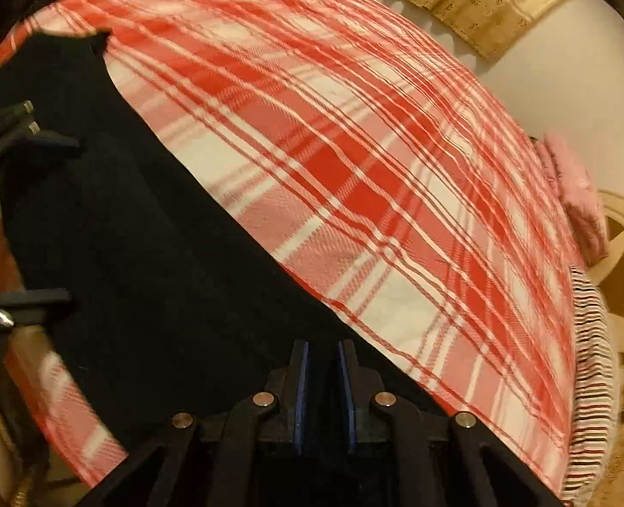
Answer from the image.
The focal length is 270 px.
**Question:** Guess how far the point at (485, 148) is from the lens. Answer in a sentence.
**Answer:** I'd estimate 386 mm.

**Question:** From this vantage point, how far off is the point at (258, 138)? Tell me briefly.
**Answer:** 175 mm from the camera.

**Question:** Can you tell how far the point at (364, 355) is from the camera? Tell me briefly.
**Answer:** Roughly 129 mm from the viewpoint.

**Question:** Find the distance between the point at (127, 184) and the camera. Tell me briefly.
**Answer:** About 120 mm from the camera.

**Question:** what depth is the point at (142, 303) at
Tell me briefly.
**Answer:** Approximately 101 mm.

